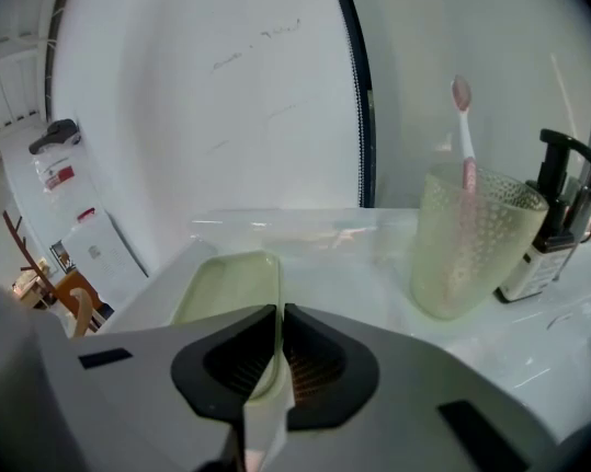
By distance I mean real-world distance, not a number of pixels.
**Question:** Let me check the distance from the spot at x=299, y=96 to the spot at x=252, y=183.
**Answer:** I'd say 11.8 centimetres.

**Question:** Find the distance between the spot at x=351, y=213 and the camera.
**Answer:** 17.8 centimetres or so.

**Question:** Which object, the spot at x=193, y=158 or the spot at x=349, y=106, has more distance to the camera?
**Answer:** Farther: the spot at x=193, y=158

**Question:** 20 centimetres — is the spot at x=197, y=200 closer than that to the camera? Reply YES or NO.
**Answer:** NO

